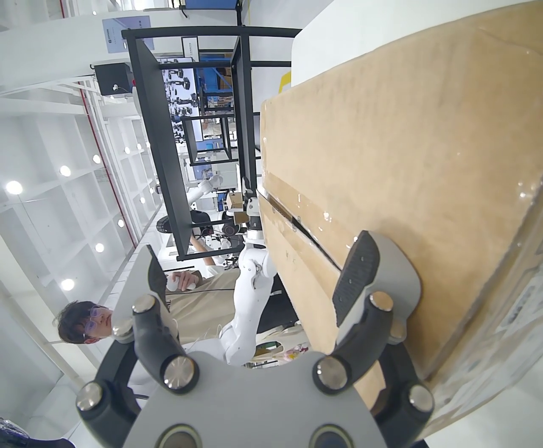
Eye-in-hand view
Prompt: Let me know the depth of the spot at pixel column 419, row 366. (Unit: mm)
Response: Approximately 91 mm

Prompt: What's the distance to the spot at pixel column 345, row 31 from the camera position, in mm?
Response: Approximately 308 mm

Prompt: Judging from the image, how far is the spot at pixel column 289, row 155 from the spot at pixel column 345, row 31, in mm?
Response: Approximately 298 mm

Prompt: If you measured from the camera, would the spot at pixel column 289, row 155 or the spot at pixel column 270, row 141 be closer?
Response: The spot at pixel column 289, row 155

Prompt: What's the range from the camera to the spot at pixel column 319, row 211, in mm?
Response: Approximately 155 mm

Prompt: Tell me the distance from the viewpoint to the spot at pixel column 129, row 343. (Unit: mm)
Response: Approximately 71 mm

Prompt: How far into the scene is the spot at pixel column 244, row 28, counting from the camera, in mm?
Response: Approximately 617 mm

